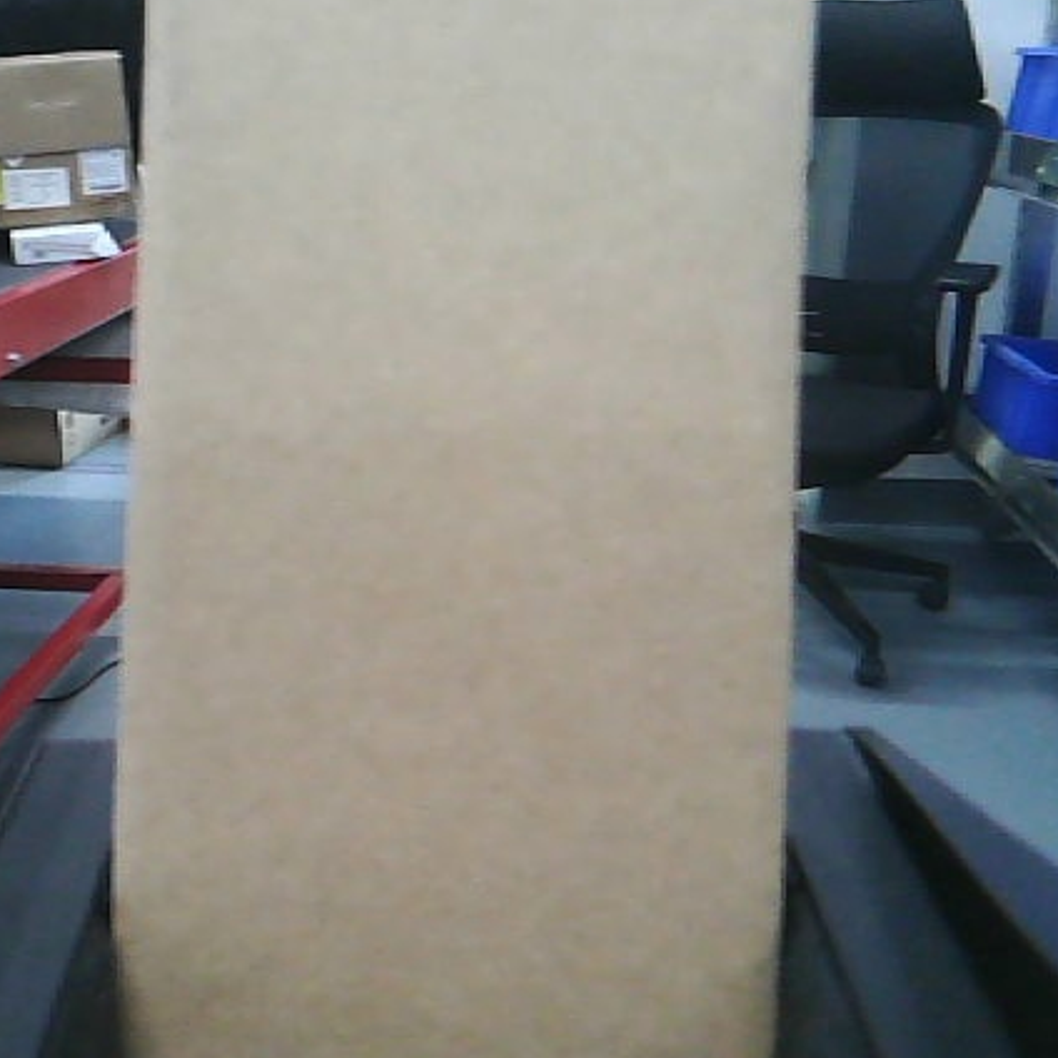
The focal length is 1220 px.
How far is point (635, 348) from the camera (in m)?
0.082
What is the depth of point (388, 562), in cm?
8.3
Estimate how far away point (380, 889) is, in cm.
8.3
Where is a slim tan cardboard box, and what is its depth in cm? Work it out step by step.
Pixel: (470, 547)
Endpoints: (131, 507), (792, 529)
Apparent size = √((792 − 131)² + (529 − 507)²) = 661 px
Physical size ≈ 4.5 cm
Distance = focal length × physical size / apparent size = 1220 × 4.5 / 661 = 8.3 cm
